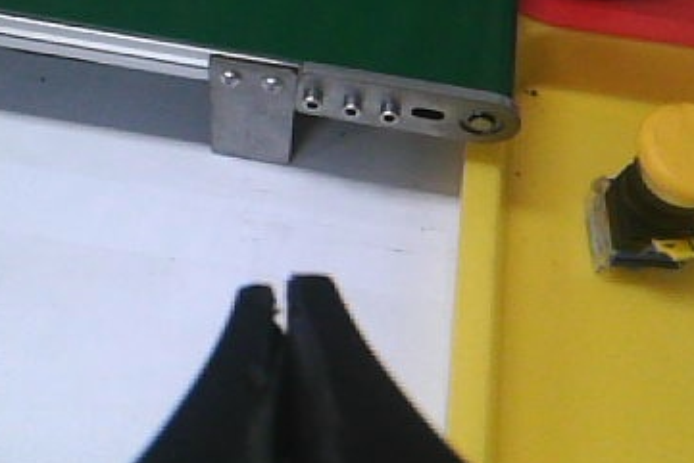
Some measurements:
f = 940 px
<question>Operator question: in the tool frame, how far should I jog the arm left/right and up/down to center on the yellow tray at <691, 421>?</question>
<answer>right by 14.5 cm / down by 15.9 cm</answer>
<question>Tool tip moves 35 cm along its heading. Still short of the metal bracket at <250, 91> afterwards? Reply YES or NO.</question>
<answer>NO</answer>
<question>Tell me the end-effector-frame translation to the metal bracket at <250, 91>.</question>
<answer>left by 1.4 cm / down by 5.2 cm / forward by 23.5 cm</answer>
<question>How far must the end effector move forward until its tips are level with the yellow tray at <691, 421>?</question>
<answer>18.4 cm</answer>
